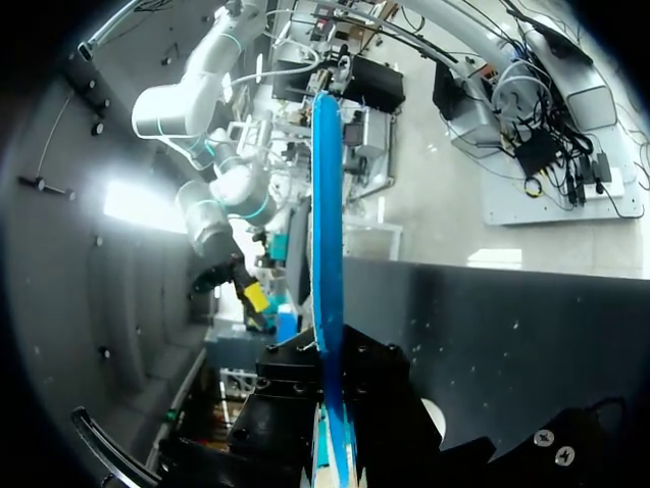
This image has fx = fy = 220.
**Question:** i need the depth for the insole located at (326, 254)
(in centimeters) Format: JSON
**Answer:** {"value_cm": 7.7}

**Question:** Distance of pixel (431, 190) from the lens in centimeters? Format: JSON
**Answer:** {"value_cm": 125.5}

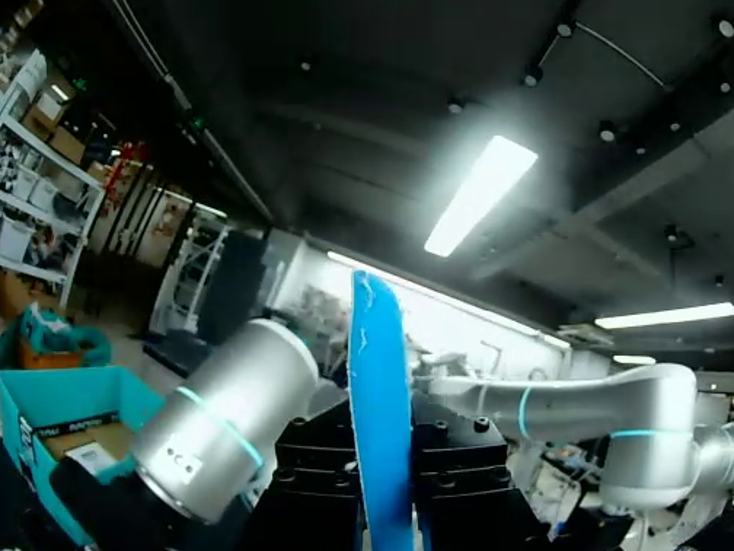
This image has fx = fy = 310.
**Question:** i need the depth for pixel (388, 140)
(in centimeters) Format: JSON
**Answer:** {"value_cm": 258.7}

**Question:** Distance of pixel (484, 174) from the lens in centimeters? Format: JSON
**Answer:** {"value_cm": 169.0}

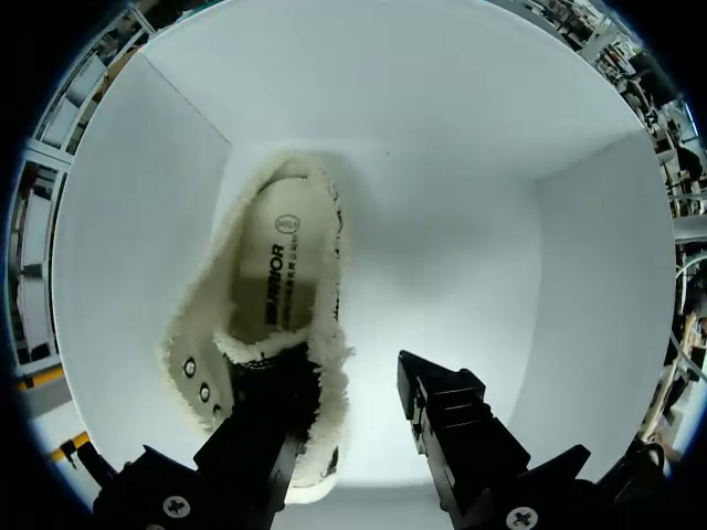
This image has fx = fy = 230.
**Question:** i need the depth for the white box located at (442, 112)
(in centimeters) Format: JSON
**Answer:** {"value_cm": 11.2}

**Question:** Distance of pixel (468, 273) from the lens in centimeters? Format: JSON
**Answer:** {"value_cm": 16.8}

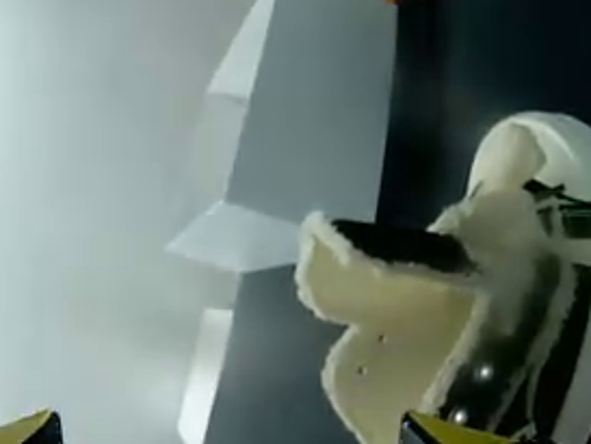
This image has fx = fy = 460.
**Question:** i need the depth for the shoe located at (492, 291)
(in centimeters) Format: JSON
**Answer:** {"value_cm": 15.3}

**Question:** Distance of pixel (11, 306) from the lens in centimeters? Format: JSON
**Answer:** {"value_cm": 126.8}

